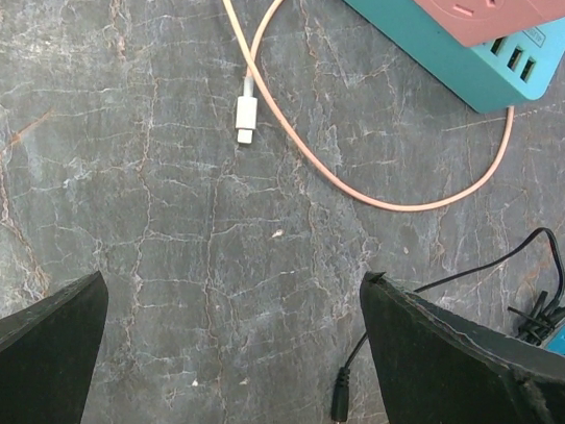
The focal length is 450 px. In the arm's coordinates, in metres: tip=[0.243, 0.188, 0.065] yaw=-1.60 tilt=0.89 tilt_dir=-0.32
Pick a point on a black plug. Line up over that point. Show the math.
Black plug: pixel (342, 381)
Going straight down, the gripper lands at: (191, 262)
Offset right in the image ≈ 0.077 m
Offset up in the image ≈ -0.063 m
Image right, in the arm's axes = (cos(yaw), sin(yaw)) = (cos(-1.60), sin(-1.60)) = (-0.029, -1.000)
Image up, in the arm's axes = (-sin(yaw), cos(yaw)) = (1.000, -0.029)
Move = offset right * image right + offset up * image up = 0.077 * (-0.029, -1.000) + (-0.063) * (1.000, -0.029) = (-0.065, -0.075) m
New position = tip + move = (0.243, 0.188) + (-0.065, -0.075) = (0.178, 0.113) m
Distance to move = sqrt((-0.065)^2 + (-0.075)^2) = 0.099 m
Lined up to begin with (within 0.02 m)? 0.099 >= 0.02, so no
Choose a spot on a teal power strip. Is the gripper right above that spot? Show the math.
Teal power strip: pixel (495, 73)
Going straight down, the gripper lands at: (191, 262)
Offset right in the image ≈ 0.138 m
Offset up in the image ≈ 0.089 m
Image right, in the arm's axes = (cos(yaw), sin(yaw)) = (cos(-1.60), sin(-1.60)) = (-0.029, -1.000)
Image up, in the arm's axes = (-sin(yaw), cos(yaw)) = (1.000, -0.029)
Move = offset right * image right + offset up * image up = 0.138 * (-0.029, -1.000) + 0.089 * (1.000, -0.029) = (0.085, -0.141) m
New position = tip + move = (0.243, 0.188) + (0.085, -0.141) = (0.328, 0.047) m
Distance to move = sqrt(0.085^2 + (-0.141)^2) = 0.165 m
Lined up (within 0.02 m)? 0.165 >= 0.02, so no
